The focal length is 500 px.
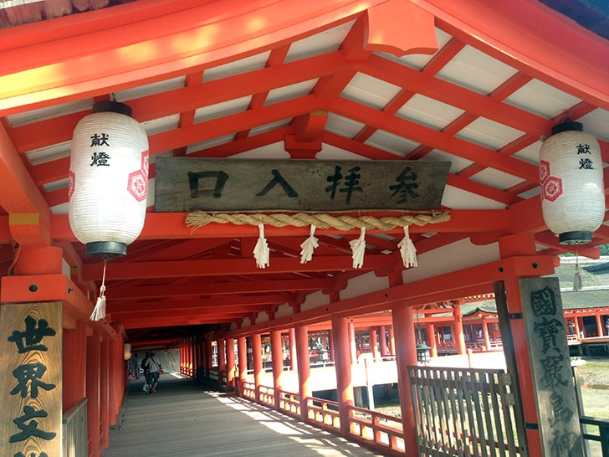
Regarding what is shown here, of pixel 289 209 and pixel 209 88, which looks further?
pixel 289 209

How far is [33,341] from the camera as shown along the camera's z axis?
3.60 m

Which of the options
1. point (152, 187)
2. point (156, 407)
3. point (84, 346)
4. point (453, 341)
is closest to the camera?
point (152, 187)

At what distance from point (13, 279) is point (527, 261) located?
179 inches

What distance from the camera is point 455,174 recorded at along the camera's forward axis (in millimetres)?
5266

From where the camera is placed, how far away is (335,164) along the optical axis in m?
4.65

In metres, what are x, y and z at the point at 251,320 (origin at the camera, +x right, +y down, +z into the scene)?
(-1.63, 2.84, 15.34)

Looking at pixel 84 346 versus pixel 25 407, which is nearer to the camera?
pixel 25 407

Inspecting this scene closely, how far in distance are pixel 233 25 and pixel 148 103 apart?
1.02 m

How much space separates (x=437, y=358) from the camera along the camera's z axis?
17.5 meters

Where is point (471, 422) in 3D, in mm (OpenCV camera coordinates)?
(1853, 2150, 5543)

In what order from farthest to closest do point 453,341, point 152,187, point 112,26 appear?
point 453,341 > point 152,187 > point 112,26

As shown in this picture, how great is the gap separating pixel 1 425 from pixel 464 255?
4.86m

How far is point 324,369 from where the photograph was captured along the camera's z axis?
1775 cm

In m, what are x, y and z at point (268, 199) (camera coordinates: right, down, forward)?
(-0.34, -0.27, 4.60)

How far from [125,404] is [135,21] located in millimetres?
17831

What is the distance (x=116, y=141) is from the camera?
2836mm

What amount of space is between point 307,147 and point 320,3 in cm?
241

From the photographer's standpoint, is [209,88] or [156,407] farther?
[156,407]

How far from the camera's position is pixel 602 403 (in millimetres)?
15133

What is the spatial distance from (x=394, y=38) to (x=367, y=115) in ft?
6.06

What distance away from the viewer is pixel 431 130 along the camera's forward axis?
4.52 metres

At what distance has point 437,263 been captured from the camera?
6453 millimetres
